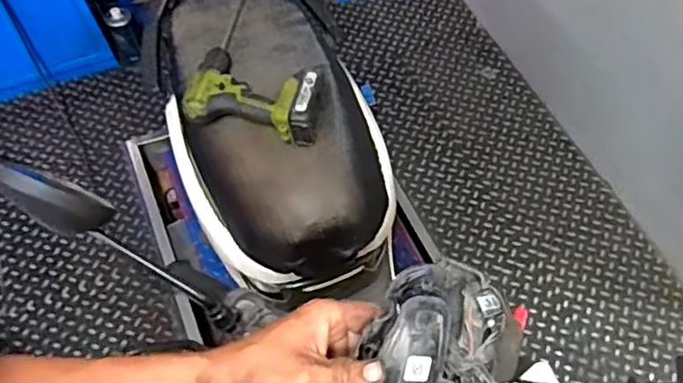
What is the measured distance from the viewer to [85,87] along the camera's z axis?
2234 millimetres

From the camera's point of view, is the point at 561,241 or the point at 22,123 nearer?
the point at 561,241

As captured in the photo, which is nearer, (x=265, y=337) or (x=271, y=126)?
(x=265, y=337)

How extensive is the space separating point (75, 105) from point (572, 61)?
1.706 m

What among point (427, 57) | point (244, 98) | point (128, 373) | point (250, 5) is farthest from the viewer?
point (427, 57)

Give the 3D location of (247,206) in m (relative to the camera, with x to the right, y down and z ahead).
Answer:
(-0.143, 0.025, 1.029)

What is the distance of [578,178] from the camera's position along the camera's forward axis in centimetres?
191.6

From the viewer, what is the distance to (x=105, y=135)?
2.142m

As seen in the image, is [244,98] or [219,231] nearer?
[244,98]

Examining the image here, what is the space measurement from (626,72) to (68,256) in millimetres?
1874

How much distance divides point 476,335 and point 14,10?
195.4cm

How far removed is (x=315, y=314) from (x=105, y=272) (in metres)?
1.473

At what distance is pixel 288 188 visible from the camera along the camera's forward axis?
1010 mm

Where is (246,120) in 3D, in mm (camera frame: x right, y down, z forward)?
(-148, -111, 1054)

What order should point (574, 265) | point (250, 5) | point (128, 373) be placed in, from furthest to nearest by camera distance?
point (574, 265)
point (250, 5)
point (128, 373)

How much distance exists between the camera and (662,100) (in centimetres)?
209.7

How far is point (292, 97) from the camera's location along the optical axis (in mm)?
997

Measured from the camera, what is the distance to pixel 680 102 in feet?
6.704

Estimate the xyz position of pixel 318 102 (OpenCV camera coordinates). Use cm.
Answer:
(-3.5, -14.3, 106.0)

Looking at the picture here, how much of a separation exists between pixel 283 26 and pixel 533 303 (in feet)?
3.364

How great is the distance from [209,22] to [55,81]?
124.3 centimetres

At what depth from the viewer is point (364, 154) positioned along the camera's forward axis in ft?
3.479

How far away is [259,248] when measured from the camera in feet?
3.483
